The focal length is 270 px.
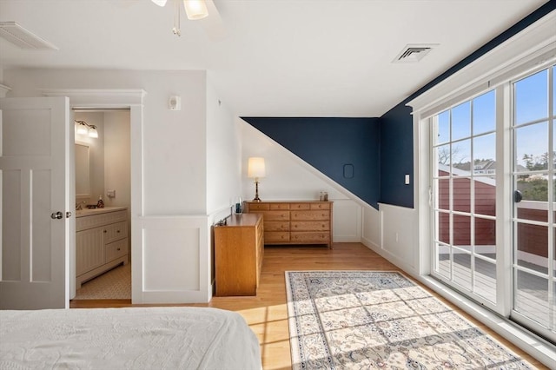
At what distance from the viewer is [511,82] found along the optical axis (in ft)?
6.90

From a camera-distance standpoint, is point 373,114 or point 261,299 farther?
point 373,114

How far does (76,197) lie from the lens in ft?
12.1

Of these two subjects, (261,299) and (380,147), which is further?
(380,147)

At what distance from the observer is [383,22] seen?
1.87 meters

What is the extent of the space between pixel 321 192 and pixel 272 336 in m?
3.41

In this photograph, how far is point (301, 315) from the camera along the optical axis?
2389 millimetres

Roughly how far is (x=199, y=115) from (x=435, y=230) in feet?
9.41

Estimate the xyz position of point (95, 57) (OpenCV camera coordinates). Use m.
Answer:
(-1.61, -1.12, 2.41)

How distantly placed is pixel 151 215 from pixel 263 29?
1.95 meters

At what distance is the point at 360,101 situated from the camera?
371cm

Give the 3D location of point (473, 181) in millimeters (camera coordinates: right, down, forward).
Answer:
(1809, -28, 2523)

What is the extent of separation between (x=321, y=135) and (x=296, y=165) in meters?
0.89

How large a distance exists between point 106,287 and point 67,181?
1.35 metres

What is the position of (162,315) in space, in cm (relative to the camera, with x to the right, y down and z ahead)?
(-47, 53, 112)

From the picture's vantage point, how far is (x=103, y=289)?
3.02m

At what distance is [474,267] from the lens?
8.31 ft

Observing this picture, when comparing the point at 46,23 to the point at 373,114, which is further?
the point at 373,114

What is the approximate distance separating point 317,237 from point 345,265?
1.02 m

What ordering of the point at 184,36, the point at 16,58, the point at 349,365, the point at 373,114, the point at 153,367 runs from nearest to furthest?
the point at 153,367, the point at 349,365, the point at 184,36, the point at 16,58, the point at 373,114

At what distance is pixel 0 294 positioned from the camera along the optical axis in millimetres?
2467

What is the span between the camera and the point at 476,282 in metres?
2.53

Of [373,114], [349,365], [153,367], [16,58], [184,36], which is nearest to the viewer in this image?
[153,367]
